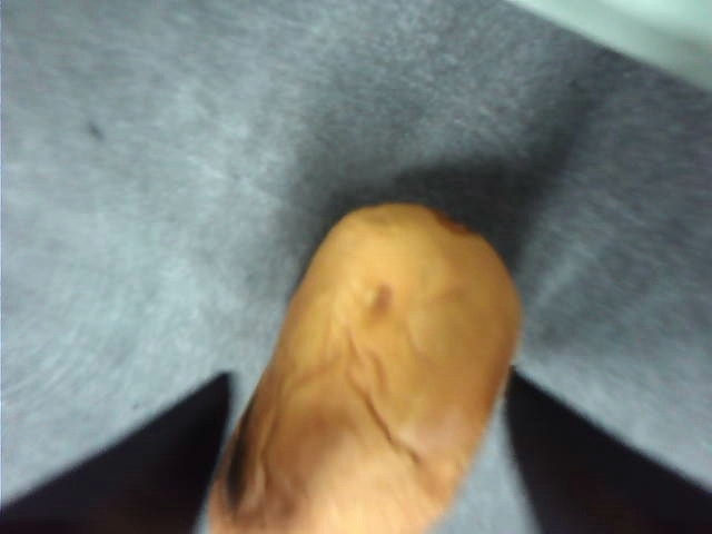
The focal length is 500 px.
camera range to pixel (571, 309): 129 mm.
the orange-brown potato near (377, 368) depth from viewpoint: 86 mm.
measured depth of pixel (33, 505): 70 mm.
pixel (477, 96) depth (from camera): 119 mm.
pixel (285, 514) camera distance: 89 mm.
pixel (591, 327) camera depth: 129 mm.
